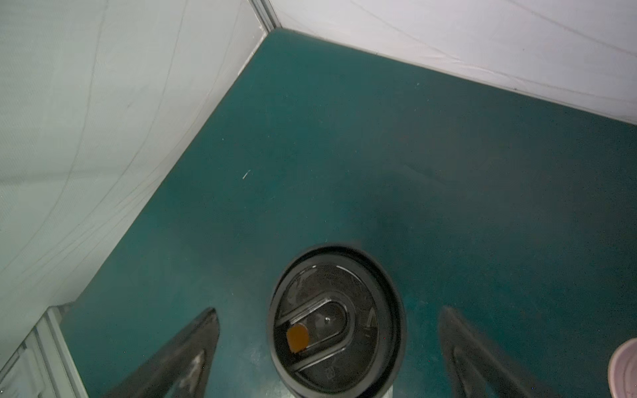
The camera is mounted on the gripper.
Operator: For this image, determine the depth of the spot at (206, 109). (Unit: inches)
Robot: 19.7 in, roughly.
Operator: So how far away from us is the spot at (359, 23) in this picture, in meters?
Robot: That's 0.396 m.
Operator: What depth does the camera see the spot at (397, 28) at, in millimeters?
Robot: The depth is 360 mm.
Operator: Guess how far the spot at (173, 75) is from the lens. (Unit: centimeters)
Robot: Looks like 42.4 cm.
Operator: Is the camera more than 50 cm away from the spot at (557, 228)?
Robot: No
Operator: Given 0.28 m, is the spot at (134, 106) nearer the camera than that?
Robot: No
